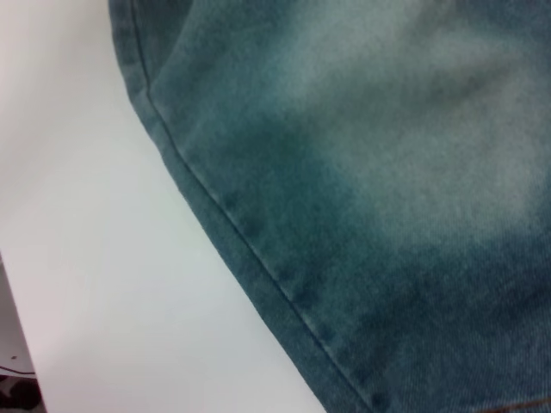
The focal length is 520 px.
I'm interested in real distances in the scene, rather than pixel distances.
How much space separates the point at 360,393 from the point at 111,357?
0.425 feet

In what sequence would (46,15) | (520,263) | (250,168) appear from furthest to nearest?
1. (46,15)
2. (250,168)
3. (520,263)

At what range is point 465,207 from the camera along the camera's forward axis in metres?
0.216

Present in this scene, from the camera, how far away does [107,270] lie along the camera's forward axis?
286 millimetres

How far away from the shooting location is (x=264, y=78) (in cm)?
28.4

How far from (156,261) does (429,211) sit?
0.142m

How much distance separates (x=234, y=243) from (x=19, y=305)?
0.467 ft

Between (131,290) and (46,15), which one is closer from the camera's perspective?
(131,290)

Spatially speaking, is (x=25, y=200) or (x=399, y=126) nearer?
(x=399, y=126)

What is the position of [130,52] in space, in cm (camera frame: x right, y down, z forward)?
(-9.9, -10.2, 34.5)

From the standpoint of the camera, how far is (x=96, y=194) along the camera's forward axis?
12.29 inches

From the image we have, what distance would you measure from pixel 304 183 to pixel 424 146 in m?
0.058

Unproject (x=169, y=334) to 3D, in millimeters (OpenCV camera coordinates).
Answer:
(-55, 62, 255)

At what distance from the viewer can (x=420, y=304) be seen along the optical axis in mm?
210

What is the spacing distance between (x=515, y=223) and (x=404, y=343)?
0.064 metres

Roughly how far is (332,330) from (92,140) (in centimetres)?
20.5

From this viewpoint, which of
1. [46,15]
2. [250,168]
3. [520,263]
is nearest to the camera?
[520,263]

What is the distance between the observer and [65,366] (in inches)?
10.77

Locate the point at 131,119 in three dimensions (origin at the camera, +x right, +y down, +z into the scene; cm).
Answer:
(-9.3, -5.5, 32.6)

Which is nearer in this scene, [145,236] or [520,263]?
[520,263]

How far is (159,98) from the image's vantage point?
1.022 feet

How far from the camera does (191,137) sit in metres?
0.289

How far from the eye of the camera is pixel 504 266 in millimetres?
202
